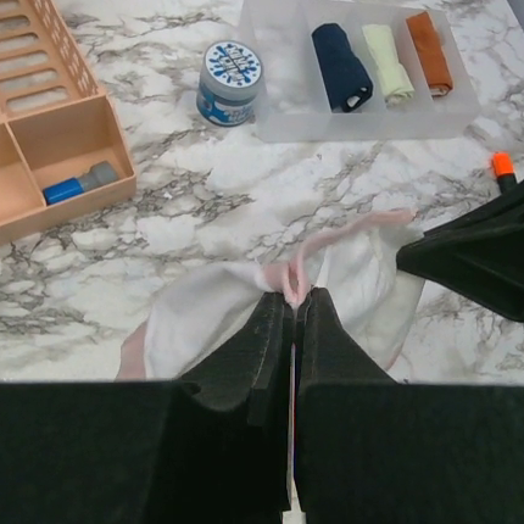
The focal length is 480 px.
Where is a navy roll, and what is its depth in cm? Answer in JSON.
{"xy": [340, 65], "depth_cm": 57.2}
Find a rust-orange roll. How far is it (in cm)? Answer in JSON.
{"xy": [428, 51], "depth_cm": 63.3}
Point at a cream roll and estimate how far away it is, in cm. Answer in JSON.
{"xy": [386, 61], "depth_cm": 61.1}
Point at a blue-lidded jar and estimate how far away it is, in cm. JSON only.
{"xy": [229, 82], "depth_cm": 49.0}
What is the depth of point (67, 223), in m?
0.454
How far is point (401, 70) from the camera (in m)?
0.620
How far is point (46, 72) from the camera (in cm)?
49.7
